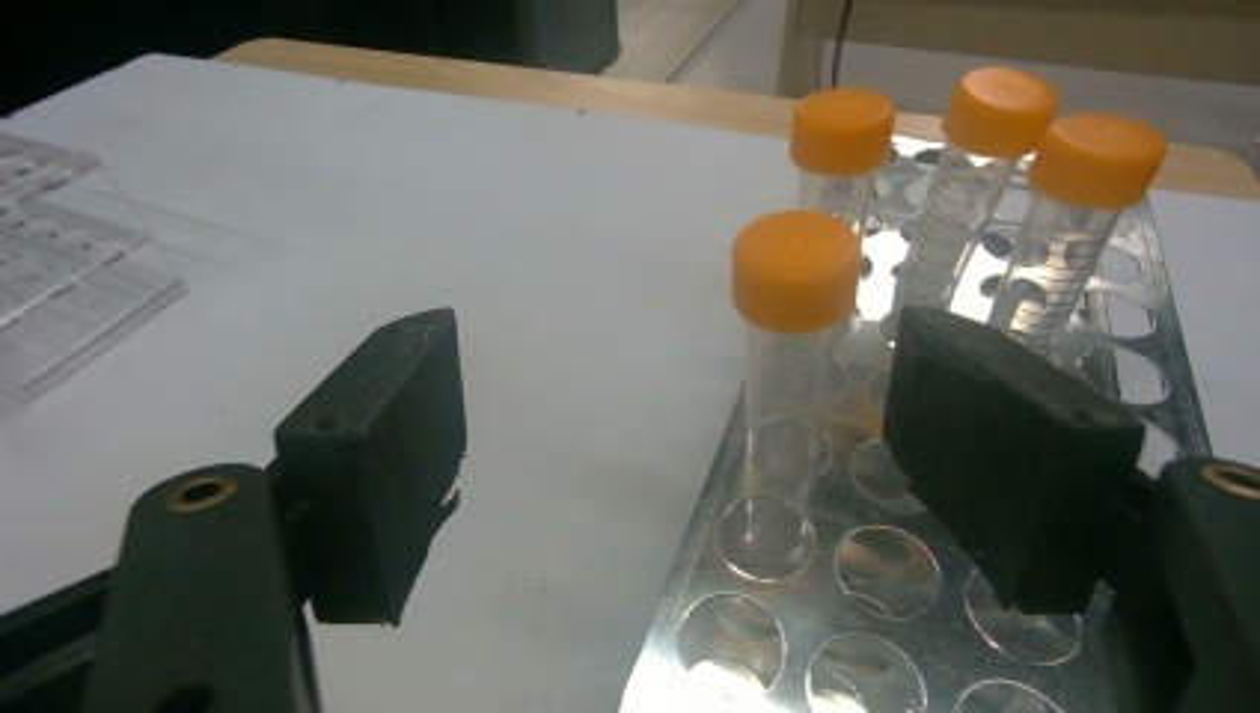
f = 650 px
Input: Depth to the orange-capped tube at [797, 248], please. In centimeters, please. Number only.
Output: 10.3
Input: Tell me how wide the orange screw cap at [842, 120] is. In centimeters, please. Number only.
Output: 2.0
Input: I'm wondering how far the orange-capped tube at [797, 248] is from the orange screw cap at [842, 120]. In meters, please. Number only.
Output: 0.045
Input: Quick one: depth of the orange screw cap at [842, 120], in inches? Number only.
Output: 5.2
